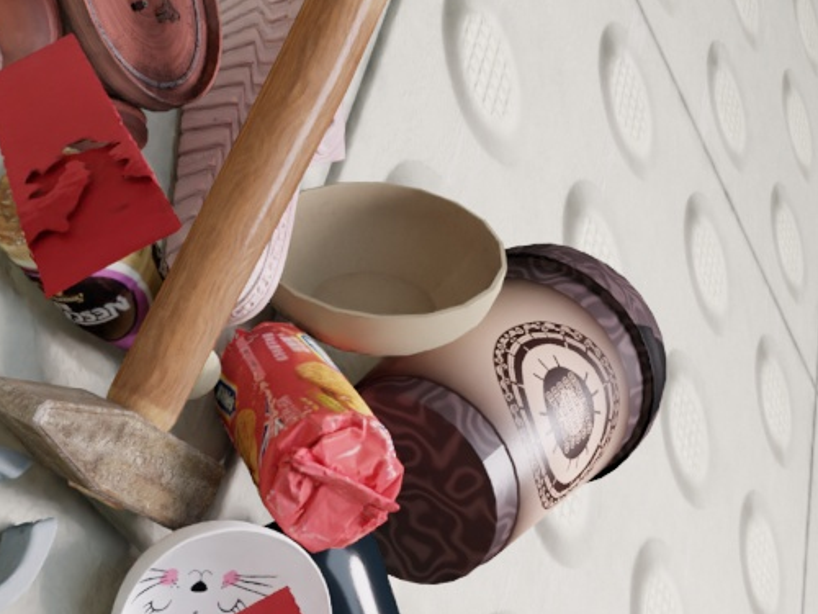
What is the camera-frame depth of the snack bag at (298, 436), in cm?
81.2
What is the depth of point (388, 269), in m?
0.888
